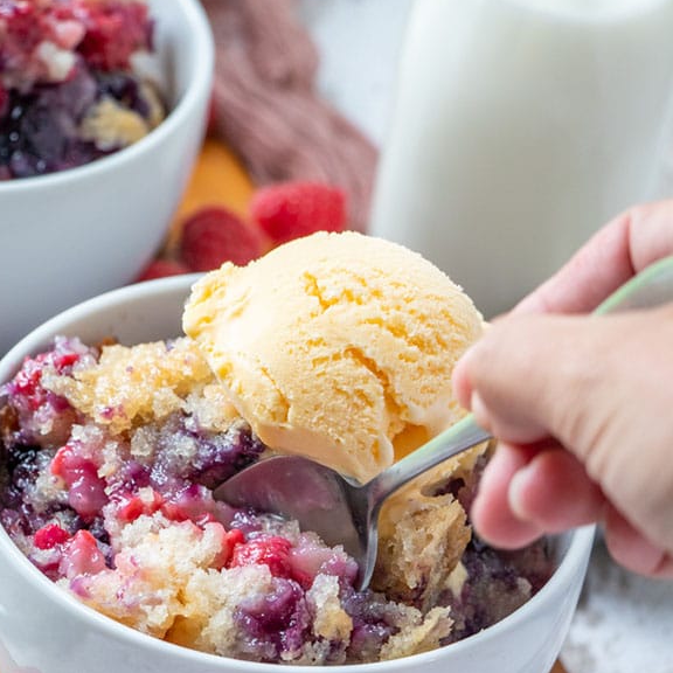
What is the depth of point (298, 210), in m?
0.672
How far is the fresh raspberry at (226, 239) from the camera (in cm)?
66.7
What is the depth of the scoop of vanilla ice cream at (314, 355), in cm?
52.1
